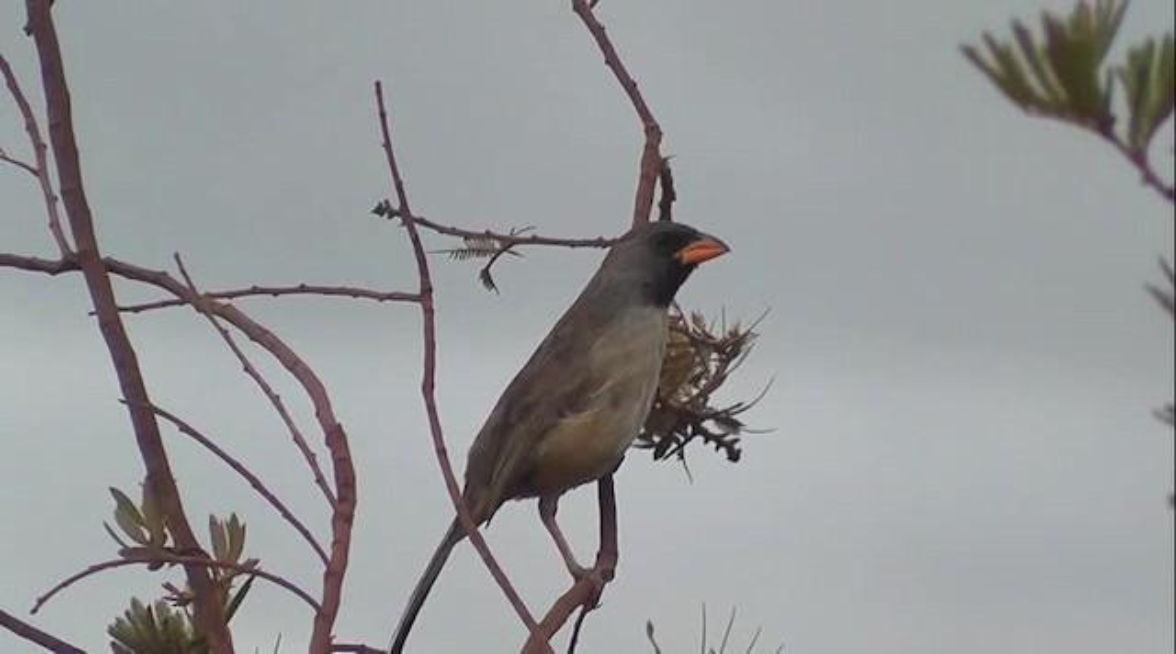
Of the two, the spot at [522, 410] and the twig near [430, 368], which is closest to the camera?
twig near [430, 368]

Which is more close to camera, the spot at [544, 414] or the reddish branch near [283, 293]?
reddish branch near [283, 293]

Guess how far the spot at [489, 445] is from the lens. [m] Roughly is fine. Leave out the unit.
1.2

